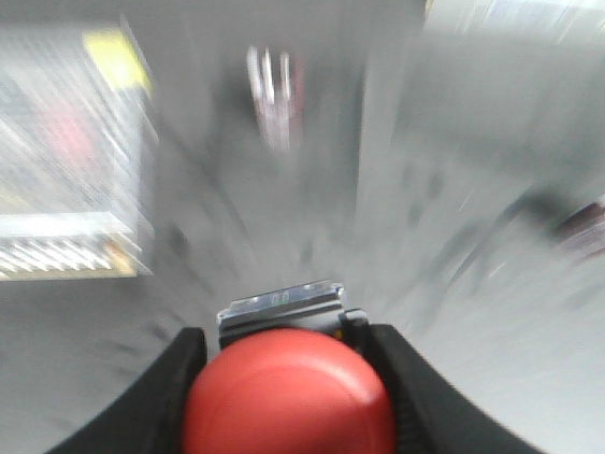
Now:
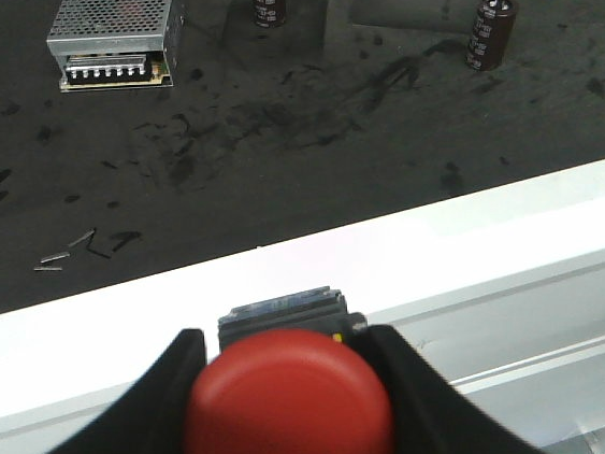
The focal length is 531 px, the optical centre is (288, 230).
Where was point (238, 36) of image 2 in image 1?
[235, 162]
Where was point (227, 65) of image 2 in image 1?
[221, 225]
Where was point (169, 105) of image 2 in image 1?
[143, 307]
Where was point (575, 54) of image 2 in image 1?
out of view
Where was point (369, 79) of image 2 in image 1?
[420, 267]
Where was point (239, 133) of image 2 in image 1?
hidden
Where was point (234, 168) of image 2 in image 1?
hidden
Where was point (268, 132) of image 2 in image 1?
hidden
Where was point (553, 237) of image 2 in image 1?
out of view
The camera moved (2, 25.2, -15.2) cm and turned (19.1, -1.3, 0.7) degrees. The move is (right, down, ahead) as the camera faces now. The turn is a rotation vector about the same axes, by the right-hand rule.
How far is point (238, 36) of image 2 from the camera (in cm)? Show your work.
In image 1: (235, 162)
Lens distortion: small
With the camera's turn undone = (235, 162) rotated by (-19.1, 1.3, -0.7) degrees = (247, 342)
Shift in y = 342 - 36 = 306 px
Pixels from centre = 342 - 230 = 112 px
Depth = (focal length * move down - pixels from centre * move ahead) / shift = (531 * 25.2 - 112 * (-15.2)) / 306 = (13381.2 - (-1702.4)) / 306 = 15083.6 / 306 = 49.3 cm
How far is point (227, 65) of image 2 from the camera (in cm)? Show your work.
In image 1: (221, 225)
Lens distortion: small
With the camera's turn undone = (221, 225) rotated by (-19.1, 1.3, -0.7) degrees = (231, 409)
Shift in y = 409 - 65 = 344 px
Pixels from centre = 409 - 230 = 179 px
Depth = (focal length * move down - pixels from centre * move ahead) / shift = (531 * 25.2 - 179 * (-15.2)) / 344 = (13381.2 - (-2720.8)) / 344 = 16102 / 344 = 46.8 cm
